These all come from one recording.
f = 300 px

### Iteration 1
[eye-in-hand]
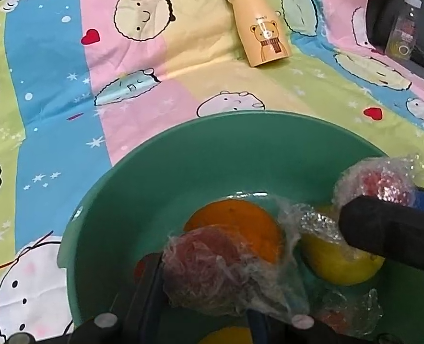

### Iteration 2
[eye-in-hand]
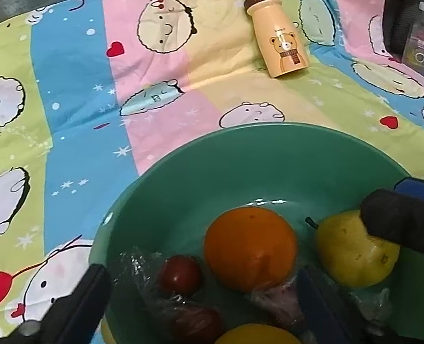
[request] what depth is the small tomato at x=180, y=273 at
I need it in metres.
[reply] Depth: 0.196 m.
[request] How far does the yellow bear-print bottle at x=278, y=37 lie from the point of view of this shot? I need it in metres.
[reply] Estimated at 0.407 m.
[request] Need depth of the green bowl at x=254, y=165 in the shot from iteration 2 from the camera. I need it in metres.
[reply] Somewhere near 0.236 m.
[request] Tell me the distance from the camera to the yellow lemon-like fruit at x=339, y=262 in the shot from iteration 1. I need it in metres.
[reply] 0.163 m, roughly.
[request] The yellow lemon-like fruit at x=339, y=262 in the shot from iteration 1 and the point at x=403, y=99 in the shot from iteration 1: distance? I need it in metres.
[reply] Close to 0.364 m.
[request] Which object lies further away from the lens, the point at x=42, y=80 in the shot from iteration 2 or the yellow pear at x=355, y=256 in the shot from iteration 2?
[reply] the point at x=42, y=80 in the shot from iteration 2
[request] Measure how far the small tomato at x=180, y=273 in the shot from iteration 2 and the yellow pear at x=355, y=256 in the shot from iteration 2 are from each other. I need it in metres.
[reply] 0.119 m or so.
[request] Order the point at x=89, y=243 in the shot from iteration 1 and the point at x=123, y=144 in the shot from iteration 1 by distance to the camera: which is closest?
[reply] The point at x=89, y=243 in the shot from iteration 1 is closer.
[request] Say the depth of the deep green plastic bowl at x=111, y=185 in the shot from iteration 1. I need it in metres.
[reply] Roughly 0.176 m from the viewpoint.
